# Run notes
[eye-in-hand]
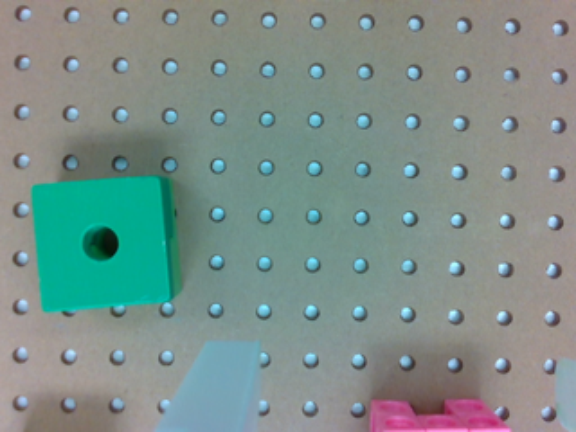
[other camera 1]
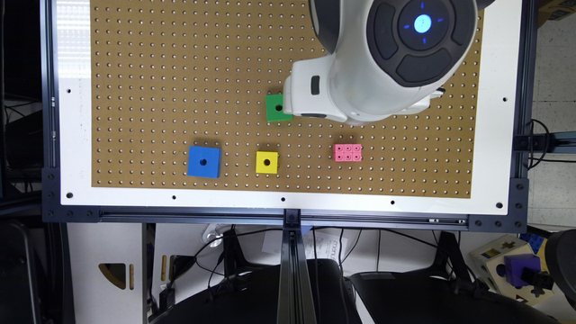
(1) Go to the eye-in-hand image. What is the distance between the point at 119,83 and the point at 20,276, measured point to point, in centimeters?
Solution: 11.3 centimeters
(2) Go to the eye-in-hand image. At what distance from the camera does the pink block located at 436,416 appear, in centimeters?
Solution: 27.1 centimeters
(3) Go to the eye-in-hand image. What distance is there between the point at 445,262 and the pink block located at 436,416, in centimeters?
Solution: 7.7 centimeters
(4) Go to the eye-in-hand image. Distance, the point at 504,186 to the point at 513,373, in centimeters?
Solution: 9.9 centimeters
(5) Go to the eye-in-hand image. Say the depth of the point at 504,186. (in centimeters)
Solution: 29.2 centimeters
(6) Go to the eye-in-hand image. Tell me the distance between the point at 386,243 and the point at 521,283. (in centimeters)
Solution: 7.4 centimeters
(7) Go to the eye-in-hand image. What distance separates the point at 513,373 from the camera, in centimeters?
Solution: 29.4 centimeters
